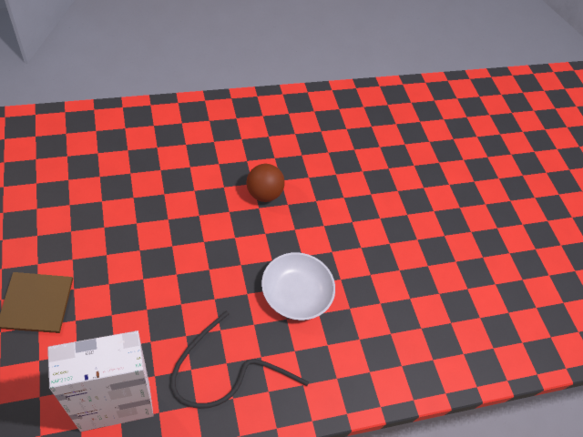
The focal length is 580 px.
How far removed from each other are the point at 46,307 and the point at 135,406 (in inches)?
7.93

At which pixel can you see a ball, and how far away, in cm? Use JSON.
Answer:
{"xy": [265, 182], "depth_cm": 85.1}

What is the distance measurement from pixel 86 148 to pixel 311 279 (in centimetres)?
41.1

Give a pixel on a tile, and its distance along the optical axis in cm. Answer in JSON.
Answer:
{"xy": [35, 302], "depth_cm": 74.9}

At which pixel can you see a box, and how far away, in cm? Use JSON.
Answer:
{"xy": [101, 381], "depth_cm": 54.8}

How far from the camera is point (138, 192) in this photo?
2.861ft

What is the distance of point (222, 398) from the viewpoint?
0.720m

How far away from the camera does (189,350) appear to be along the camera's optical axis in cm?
74.7

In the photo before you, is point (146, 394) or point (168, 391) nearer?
point (146, 394)

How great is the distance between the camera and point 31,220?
0.820 metres

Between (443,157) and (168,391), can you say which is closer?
(168,391)

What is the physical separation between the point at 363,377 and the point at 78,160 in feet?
1.755

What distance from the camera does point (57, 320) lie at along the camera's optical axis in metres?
0.741

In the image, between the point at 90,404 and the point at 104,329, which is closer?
the point at 90,404

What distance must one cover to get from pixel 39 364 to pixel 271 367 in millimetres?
293

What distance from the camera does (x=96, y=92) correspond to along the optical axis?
2182 millimetres

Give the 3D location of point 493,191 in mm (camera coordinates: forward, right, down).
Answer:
(974, 335, -45)

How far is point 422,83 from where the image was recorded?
3.583 feet

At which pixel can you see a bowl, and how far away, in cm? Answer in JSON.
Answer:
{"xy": [298, 286], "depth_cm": 82.2}

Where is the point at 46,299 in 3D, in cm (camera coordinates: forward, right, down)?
(75.4, -32.5, 10.7)

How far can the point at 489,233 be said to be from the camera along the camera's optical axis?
3.038 ft
